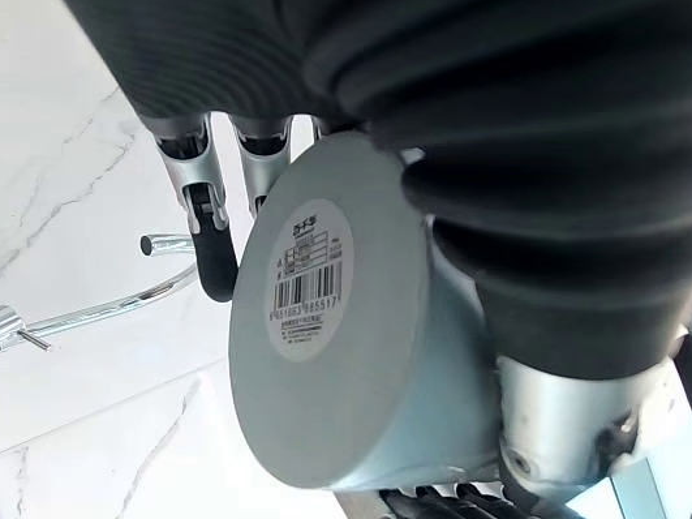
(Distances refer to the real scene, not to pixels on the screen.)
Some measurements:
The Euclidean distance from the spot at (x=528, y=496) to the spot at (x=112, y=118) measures 676 mm.
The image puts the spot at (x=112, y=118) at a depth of 580 mm.
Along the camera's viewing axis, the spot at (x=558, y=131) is 49 mm out.
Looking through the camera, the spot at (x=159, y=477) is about 527 mm away.
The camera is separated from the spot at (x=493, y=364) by 79 mm.
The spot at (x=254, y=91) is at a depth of 83 mm.
